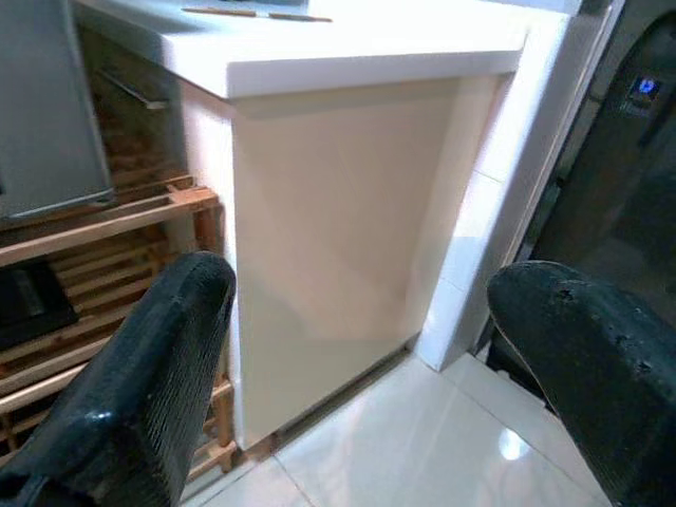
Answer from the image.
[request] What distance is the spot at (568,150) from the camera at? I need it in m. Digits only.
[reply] 0.863
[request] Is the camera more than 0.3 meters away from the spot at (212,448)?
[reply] yep
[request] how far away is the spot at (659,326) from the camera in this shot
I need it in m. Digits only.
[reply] 0.065
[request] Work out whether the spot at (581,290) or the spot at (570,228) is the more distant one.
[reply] spot at (570,228)
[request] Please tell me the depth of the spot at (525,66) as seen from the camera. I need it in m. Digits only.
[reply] 0.727
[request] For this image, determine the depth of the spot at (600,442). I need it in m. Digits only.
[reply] 0.072
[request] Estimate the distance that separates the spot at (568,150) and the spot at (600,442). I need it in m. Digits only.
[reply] 0.925
